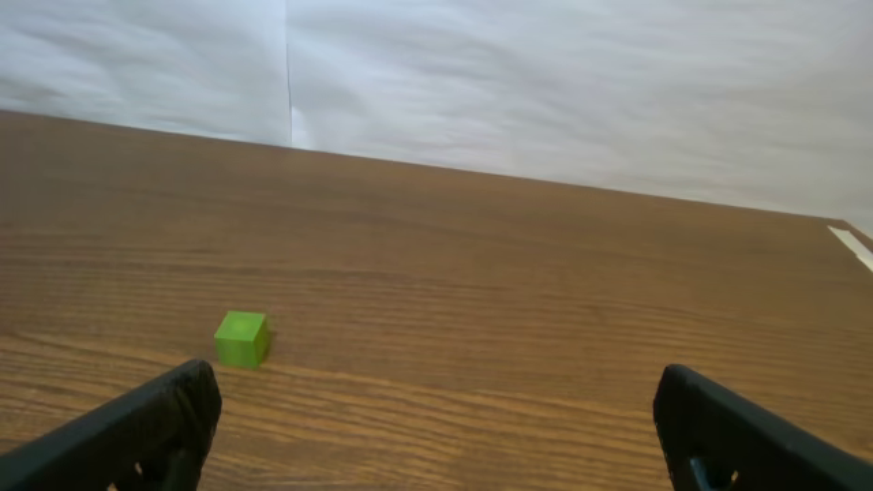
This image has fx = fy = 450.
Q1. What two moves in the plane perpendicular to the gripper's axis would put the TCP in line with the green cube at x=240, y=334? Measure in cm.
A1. left: 13.5 centimetres / down: 12.0 centimetres

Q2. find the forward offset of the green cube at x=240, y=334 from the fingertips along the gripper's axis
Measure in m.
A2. 0.163 metres

